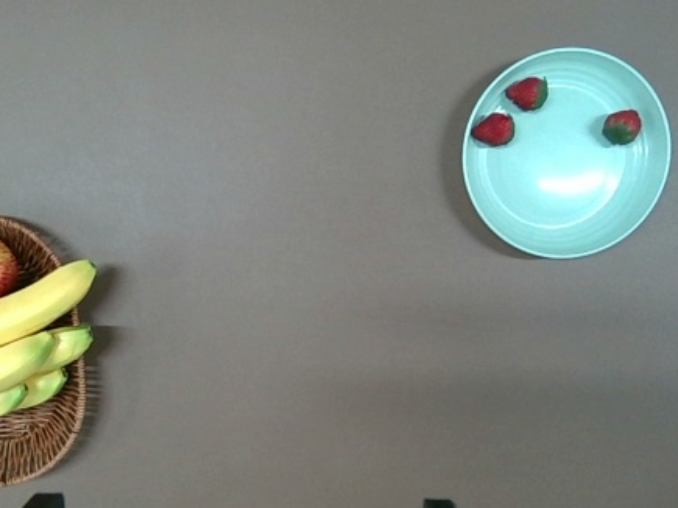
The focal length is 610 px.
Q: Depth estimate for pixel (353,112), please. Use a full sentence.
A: Pixel (353,112) appears at a camera distance of 0.62 m.
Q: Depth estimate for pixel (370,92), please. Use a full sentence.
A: Pixel (370,92) appears at a camera distance of 0.62 m.
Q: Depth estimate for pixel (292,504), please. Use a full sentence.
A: Pixel (292,504) appears at a camera distance of 0.62 m.
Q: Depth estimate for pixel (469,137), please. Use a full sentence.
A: Pixel (469,137) appears at a camera distance of 0.61 m.
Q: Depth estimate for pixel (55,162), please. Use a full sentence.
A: Pixel (55,162) appears at a camera distance of 0.60 m.
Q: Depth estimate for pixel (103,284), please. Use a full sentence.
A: Pixel (103,284) appears at a camera distance of 0.60 m.
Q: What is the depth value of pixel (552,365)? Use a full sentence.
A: Relative to the camera, pixel (552,365) sits at a depth of 0.64 m.
